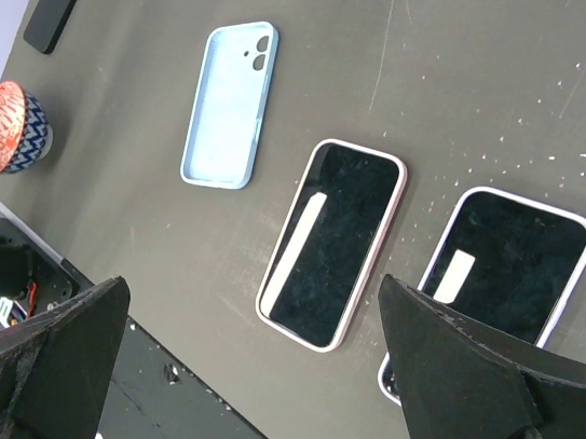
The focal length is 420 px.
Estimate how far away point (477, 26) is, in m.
0.289
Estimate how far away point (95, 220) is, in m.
0.475
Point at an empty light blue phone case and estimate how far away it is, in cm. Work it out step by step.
Pixel: (230, 105)
Edges: (213, 187), (245, 24)
Apparent size = √((245 - 213)² + (187 - 24)²) = 166 px
Physical size ≈ 15.6 cm
Depth = focal length × physical size / apparent size = 420 × 15.6 / 166 = 39.5 cm
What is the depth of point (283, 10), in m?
0.377
